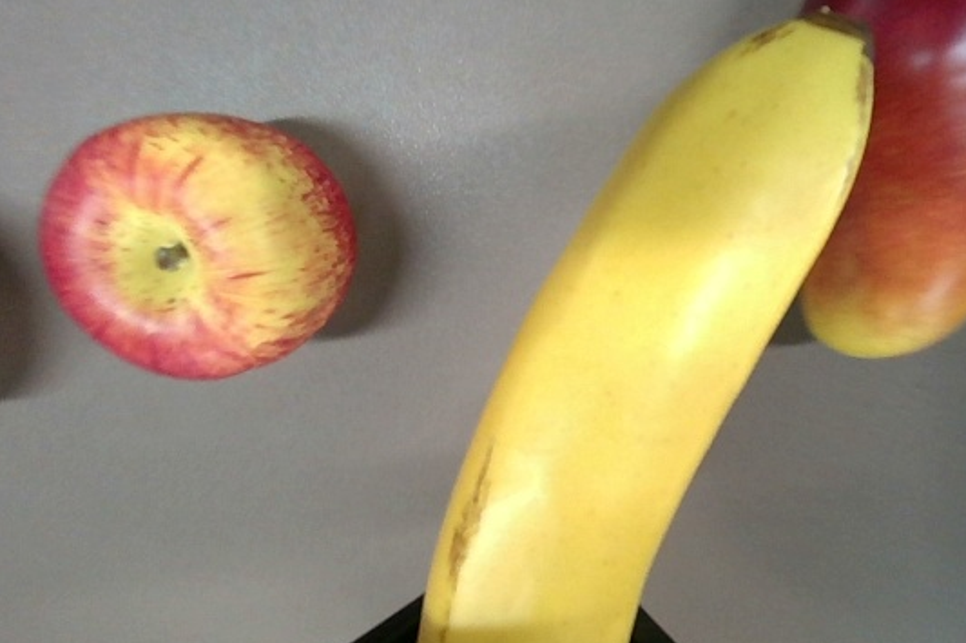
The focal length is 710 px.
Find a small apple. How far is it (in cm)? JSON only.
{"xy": [194, 245], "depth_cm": 17.1}
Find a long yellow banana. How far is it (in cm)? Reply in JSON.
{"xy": [620, 419], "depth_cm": 10.6}
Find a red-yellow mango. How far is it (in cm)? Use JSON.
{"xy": [937, 147], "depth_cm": 16.6}
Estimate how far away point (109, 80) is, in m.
0.22
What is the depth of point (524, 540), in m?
0.11
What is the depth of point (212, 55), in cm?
21.8
